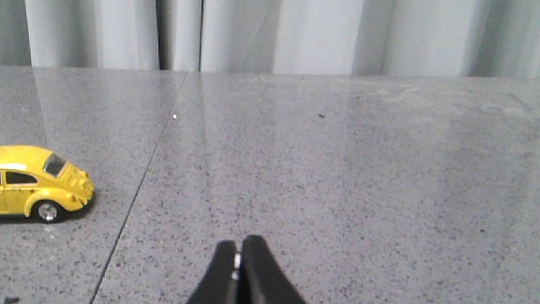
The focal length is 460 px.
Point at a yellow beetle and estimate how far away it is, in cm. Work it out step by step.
Position in the image: (26, 180)
Edges: (16, 145), (16, 214)
Span in the image = 214 - 145 = 69 px
Real span ≈ 4.7 cm
Distance from the camera = focal length * real span / span in the image = 460 * 4.7 / 69 = 31.3 cm
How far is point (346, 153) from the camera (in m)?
0.424
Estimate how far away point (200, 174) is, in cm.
37.8
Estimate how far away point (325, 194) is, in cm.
35.0
